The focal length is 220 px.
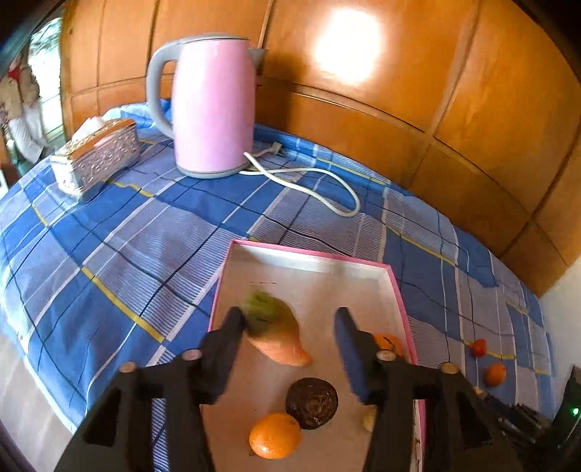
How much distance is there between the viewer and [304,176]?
0.41 meters

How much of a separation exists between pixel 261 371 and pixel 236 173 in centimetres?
31.8

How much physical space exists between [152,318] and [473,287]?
0.50 meters

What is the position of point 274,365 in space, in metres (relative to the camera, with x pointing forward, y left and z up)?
(0.177, 0.012, -0.097)

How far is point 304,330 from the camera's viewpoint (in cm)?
20.5

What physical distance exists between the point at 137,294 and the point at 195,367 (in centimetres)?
17.1

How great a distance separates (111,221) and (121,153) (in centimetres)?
16.4

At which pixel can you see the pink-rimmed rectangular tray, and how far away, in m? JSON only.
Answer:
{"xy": [393, 288], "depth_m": 0.234}

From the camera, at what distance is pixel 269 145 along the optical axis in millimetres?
456

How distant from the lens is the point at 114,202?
27.1 cm

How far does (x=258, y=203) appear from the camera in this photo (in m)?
0.32

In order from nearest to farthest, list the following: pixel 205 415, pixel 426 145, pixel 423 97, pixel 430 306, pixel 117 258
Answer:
1. pixel 205 415
2. pixel 117 258
3. pixel 430 306
4. pixel 423 97
5. pixel 426 145

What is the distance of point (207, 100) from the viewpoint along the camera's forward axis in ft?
0.82

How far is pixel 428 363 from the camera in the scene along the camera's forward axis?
0.673 ft

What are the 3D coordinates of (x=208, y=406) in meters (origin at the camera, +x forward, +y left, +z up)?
(0.138, 0.063, -0.122)

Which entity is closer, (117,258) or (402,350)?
(402,350)

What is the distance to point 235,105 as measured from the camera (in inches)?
10.86

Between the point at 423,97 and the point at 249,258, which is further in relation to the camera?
the point at 423,97
